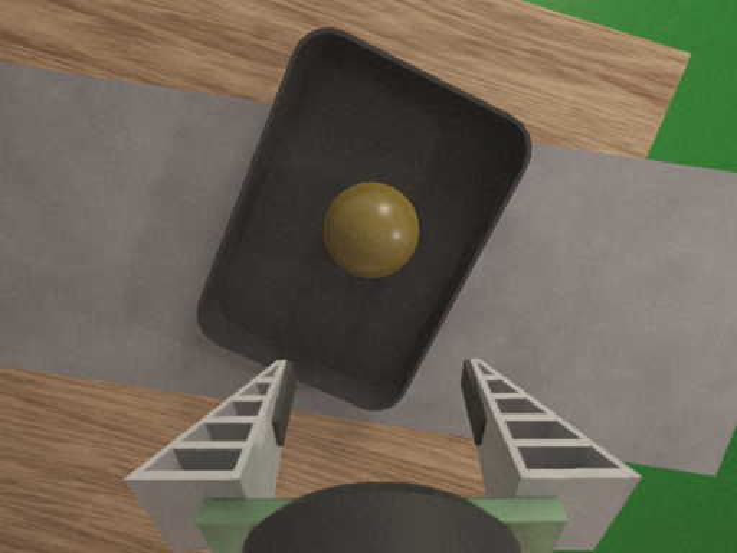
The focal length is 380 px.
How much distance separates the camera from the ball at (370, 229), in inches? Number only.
9.4
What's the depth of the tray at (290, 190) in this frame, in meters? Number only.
0.301
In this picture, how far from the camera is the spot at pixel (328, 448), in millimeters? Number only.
353
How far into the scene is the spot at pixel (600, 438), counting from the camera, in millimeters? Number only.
340
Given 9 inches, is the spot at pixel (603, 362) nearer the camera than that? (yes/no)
No.
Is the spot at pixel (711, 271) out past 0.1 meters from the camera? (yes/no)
Yes.
